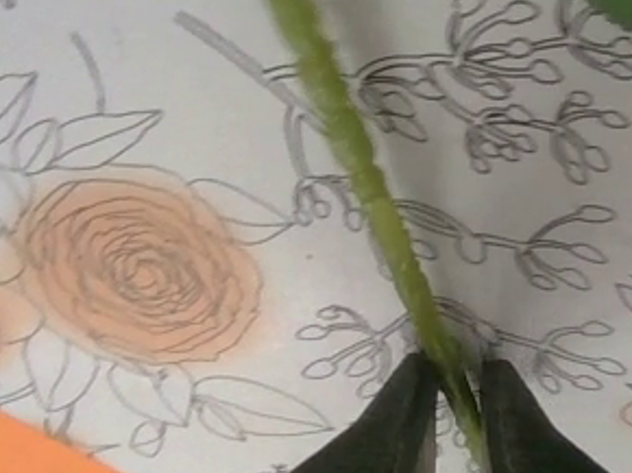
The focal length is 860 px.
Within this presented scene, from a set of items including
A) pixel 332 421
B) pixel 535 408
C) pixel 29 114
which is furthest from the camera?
pixel 332 421

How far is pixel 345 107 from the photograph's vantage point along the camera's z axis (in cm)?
12.0

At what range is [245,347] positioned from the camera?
0.497 feet

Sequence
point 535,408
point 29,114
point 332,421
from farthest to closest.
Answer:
point 332,421 > point 29,114 > point 535,408

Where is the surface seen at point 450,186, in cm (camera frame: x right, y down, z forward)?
(2.0, -0.7, 12.6)

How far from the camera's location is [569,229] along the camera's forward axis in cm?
12.7

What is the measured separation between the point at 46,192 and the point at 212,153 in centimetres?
2.8

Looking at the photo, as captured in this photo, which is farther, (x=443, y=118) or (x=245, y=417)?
(x=245, y=417)

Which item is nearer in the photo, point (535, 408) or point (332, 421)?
point (535, 408)

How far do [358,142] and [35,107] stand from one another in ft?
0.15

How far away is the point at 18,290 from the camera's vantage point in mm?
152

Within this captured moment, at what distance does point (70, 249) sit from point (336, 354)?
46 millimetres

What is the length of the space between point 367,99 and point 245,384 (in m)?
0.06

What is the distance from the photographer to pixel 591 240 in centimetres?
12.7

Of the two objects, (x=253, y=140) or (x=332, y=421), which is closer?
(x=253, y=140)

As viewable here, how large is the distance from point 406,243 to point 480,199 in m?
0.01

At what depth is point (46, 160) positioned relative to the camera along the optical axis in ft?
0.45

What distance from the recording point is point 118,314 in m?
0.15

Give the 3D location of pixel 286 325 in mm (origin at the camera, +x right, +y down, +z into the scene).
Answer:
(-5, 15, 147)

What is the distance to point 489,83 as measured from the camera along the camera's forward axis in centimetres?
11.6

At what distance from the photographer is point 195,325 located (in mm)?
151

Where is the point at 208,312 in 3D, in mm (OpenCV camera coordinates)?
(-17, 13, 148)

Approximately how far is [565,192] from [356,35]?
38 millimetres
